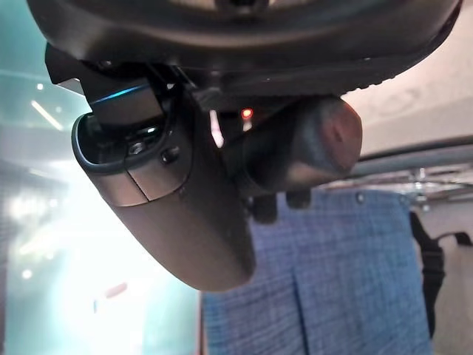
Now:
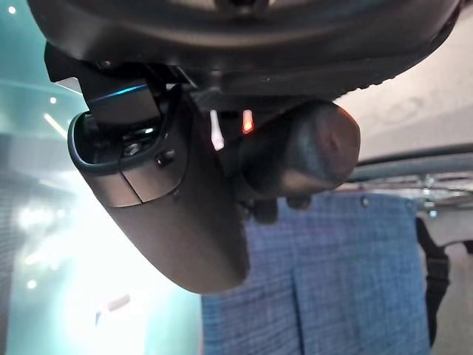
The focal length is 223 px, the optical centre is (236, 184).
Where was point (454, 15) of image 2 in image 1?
on the gripper
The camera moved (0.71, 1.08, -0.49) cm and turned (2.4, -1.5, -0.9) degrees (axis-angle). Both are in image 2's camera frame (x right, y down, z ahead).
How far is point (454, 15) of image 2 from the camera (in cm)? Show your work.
In image 1: it moves with the camera, so can't triangulate
Estimated depth ≈ 4.9 cm
